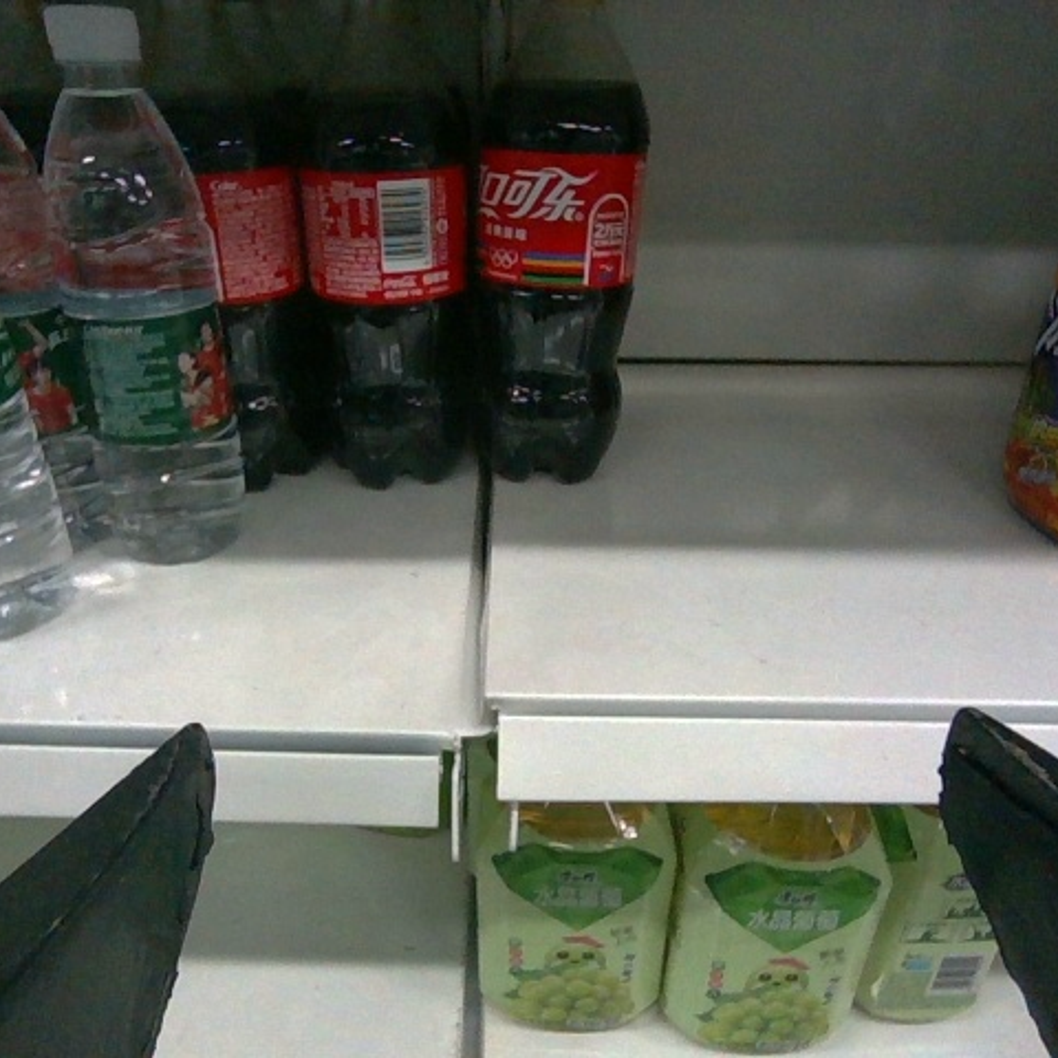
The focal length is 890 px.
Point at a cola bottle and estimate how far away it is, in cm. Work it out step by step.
Position in the image: (565, 120)
Endpoints: (476, 233), (635, 246)
Span in the image = sqrt((635 - 476)^2 + (246 - 233)^2) = 160 px
True span: about 7.4 cm
Distance from the camera = focal length * true span / span in the image = 890 * 7.4 / 160 = 41.2 cm
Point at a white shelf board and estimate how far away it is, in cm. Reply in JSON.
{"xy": [677, 684], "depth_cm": 31.8}
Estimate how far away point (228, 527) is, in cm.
41.9
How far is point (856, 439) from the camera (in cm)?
51.6
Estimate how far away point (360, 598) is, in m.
0.389
